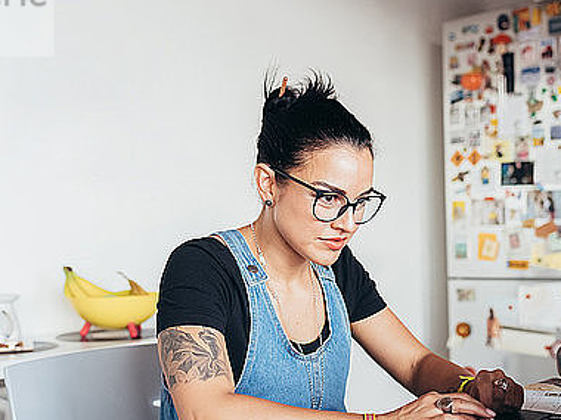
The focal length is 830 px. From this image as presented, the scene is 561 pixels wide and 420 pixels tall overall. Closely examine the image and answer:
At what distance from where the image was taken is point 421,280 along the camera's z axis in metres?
3.78

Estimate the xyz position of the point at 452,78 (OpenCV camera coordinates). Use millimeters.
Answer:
(728, -555, 3556)

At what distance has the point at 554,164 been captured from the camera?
10.6 ft

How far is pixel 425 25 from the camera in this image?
3.88 meters

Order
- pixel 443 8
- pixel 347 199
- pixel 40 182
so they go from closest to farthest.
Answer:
pixel 347 199
pixel 40 182
pixel 443 8

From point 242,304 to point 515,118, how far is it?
2233 mm

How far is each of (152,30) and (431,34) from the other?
161 centimetres

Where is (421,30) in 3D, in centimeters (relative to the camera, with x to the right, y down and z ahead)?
(64, -82, 385)

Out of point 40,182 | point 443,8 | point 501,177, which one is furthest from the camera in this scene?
point 443,8

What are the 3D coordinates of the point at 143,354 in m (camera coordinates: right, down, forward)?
(-0.26, 0.28, 1.58)

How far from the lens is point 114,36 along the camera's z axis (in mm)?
2659

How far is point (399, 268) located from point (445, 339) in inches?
18.4

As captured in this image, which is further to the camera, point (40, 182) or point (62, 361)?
point (40, 182)

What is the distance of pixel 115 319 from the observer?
2.33m

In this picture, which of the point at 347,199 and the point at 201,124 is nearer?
the point at 347,199

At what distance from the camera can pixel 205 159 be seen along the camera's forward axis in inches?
114

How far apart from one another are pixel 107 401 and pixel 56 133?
121 centimetres

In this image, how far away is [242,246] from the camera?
58.3 inches

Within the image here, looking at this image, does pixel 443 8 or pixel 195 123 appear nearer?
pixel 195 123

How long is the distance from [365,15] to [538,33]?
2.35ft

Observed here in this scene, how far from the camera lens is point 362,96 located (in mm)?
3524

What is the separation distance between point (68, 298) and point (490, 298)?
1765 mm

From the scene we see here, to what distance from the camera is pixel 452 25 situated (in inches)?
140
